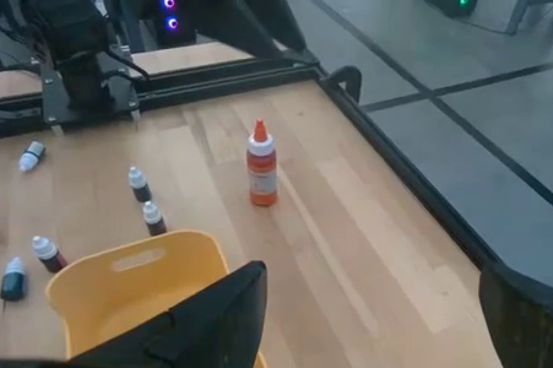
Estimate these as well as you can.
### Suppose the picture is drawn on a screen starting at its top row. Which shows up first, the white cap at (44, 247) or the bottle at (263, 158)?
the bottle

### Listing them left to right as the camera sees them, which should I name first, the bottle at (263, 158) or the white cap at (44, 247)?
the white cap

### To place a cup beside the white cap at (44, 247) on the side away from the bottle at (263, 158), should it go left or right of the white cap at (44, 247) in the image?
left

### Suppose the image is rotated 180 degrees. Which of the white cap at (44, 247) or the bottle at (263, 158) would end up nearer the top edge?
the white cap

